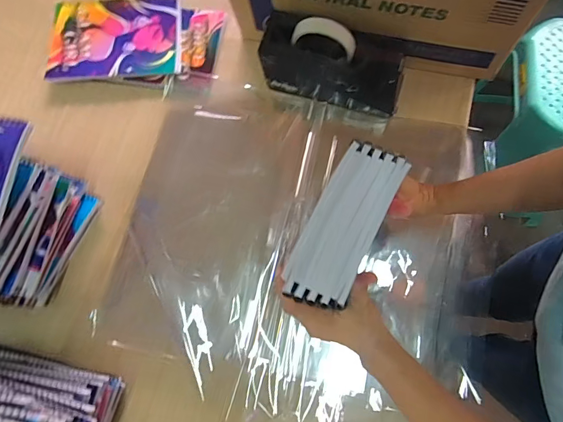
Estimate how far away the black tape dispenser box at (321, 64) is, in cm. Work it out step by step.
Edges: (259, 45), (399, 83)
True size ≈ 20.5 cm
Size in pixels = sqrt((399 - 259)^2 + (83 - 45)^2) = 145 px
Focal length ≈ 390 px
Depth = focal length * true size / size in pixels = 390 * 20.5 / 145 = 55.1 cm
